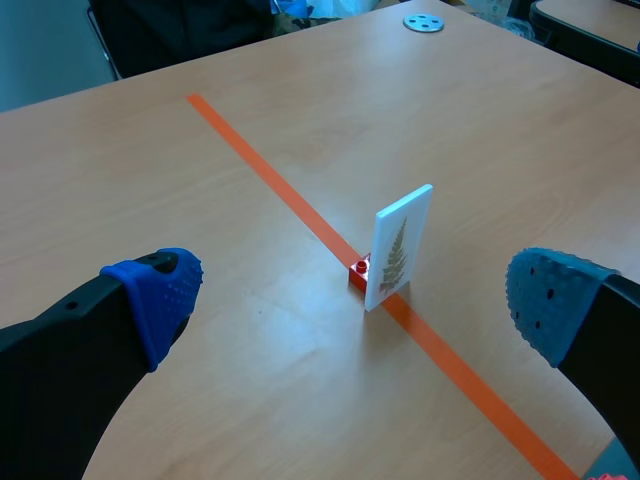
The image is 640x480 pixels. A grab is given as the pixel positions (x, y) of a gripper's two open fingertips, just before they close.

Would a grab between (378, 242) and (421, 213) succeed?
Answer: No

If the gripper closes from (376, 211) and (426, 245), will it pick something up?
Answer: Yes

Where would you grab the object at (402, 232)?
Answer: [[379, 202], [445, 239]]

